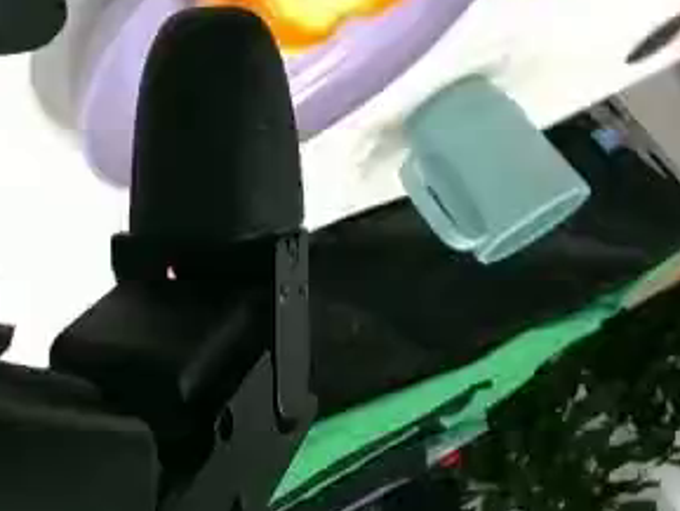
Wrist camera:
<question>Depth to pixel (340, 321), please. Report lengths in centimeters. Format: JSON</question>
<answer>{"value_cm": 99.7}</answer>
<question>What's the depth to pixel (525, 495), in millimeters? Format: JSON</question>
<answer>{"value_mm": 4543}</answer>
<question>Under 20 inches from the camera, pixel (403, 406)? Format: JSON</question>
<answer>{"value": false}</answer>
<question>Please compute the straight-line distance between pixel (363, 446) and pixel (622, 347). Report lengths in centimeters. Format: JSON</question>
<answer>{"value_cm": 369.3}</answer>
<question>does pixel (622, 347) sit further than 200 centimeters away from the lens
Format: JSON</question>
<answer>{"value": true}</answer>
